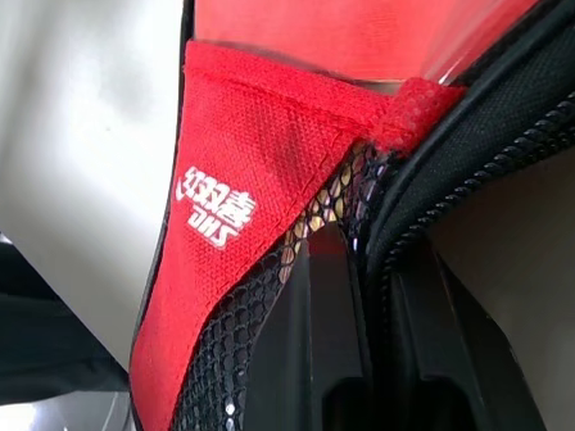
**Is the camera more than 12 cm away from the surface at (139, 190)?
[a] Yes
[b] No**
a

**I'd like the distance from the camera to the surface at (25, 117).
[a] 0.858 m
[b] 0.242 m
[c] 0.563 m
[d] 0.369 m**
d

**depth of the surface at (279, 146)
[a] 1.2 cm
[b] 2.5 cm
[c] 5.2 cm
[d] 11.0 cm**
d

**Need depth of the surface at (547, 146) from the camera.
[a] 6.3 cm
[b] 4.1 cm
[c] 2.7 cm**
a

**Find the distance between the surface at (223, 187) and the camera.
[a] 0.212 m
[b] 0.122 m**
b

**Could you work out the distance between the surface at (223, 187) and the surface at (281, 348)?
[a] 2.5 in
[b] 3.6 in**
a

